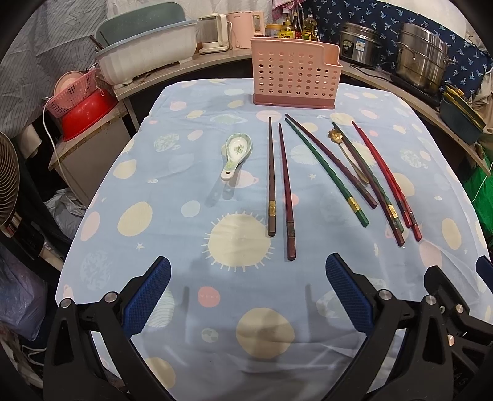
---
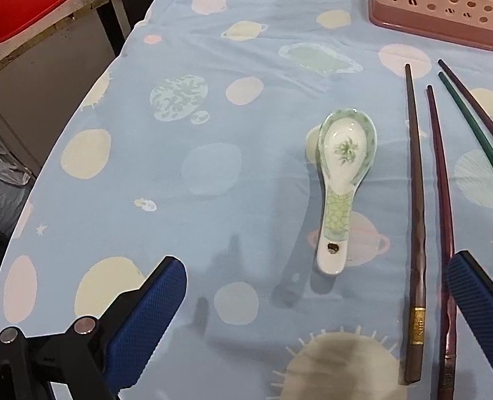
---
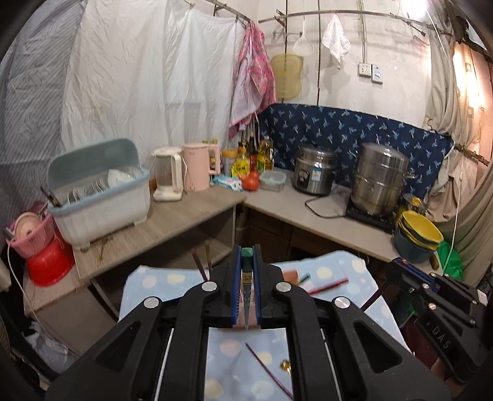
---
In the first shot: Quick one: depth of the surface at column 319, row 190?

218 millimeters.

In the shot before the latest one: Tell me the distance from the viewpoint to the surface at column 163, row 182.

210 millimeters.

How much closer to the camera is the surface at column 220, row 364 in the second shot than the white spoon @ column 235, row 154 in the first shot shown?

119 millimeters.

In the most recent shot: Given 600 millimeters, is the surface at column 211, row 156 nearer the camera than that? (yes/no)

No.

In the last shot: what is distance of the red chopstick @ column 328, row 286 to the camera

491 millimeters.

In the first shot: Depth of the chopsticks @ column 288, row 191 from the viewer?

220 millimeters.

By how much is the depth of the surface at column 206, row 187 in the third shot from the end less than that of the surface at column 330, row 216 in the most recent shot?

611 millimeters.

